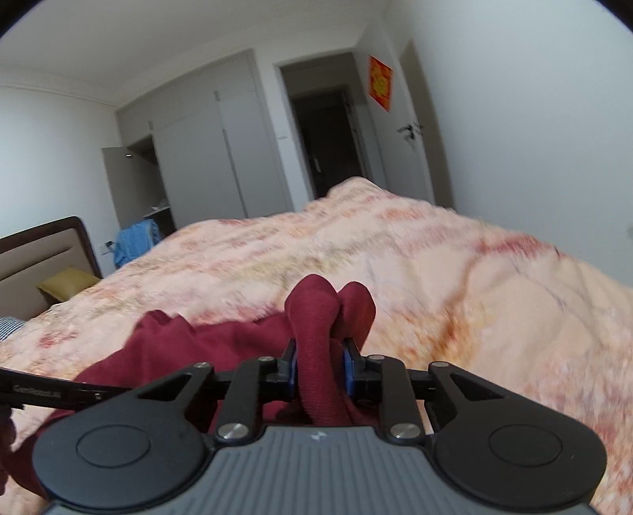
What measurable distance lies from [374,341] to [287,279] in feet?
0.869

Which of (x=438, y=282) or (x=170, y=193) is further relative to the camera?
(x=170, y=193)

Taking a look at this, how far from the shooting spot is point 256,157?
271.0cm

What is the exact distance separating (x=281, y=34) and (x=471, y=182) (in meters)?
2.397

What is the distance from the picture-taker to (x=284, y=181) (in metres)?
2.792

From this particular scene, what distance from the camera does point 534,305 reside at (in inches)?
8.10

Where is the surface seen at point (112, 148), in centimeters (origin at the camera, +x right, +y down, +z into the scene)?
(-231.4, -139.2, 243.4)

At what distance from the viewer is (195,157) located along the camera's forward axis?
267.5 cm

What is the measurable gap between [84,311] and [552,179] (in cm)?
208.2

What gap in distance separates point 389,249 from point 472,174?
1.897 meters

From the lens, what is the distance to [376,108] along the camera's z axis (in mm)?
2409

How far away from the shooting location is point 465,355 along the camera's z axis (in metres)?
0.209

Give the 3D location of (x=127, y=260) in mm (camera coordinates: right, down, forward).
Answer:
(-1869, -127, 2392)

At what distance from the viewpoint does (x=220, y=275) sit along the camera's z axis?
0.655 metres

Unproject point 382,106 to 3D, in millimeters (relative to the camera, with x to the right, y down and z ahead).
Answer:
(555, -1490, 2266)

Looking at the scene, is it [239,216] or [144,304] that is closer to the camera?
[144,304]

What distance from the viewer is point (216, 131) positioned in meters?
2.606

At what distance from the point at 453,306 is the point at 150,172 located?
391.9 cm

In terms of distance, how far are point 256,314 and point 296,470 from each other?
35.9 centimetres

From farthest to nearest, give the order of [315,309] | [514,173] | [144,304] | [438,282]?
[514,173] → [144,304] → [438,282] → [315,309]

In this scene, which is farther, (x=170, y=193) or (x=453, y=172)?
(x=170, y=193)

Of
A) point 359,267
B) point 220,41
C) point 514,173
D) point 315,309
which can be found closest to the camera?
point 315,309

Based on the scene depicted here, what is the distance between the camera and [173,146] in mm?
2631
